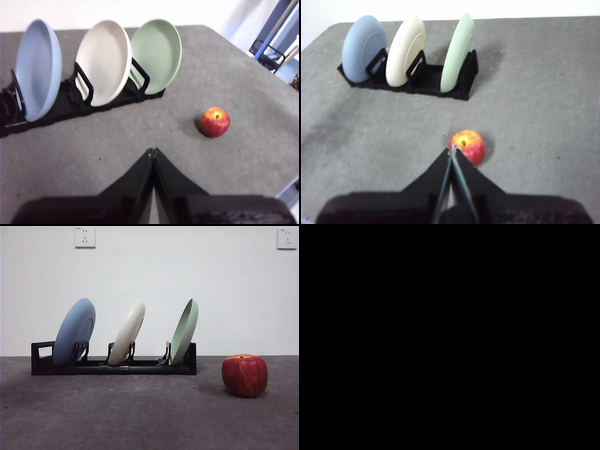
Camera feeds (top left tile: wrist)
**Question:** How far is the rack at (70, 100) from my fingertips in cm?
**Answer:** 44.3

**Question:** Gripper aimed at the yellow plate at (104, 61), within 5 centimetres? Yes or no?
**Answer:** No

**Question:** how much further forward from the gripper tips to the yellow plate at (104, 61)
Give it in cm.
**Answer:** 43.0

